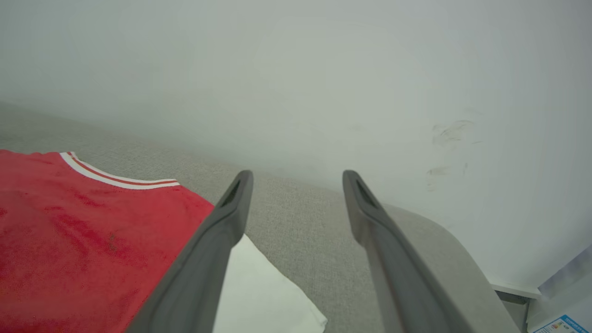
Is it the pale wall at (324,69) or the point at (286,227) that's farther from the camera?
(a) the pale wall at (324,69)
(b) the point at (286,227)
a
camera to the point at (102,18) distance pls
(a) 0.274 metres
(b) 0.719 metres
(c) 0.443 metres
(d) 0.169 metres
c
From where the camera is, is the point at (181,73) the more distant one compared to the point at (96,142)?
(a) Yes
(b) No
a
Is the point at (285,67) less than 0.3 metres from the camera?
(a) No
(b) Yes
a
